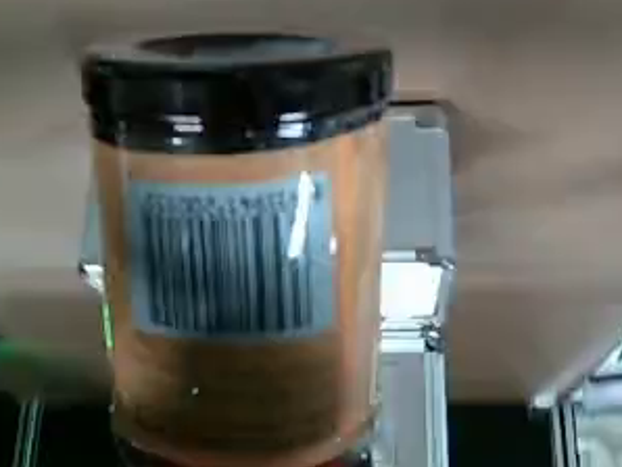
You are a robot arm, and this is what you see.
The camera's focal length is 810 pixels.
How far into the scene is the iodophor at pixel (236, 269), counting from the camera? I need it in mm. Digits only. 104
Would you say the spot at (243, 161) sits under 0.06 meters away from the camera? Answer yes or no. No.
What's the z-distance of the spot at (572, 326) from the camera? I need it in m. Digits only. 1.117
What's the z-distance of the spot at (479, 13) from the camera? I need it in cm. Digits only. 46.6
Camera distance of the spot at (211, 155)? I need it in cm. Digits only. 9.9
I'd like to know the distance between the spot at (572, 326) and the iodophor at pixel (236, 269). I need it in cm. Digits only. 108.5
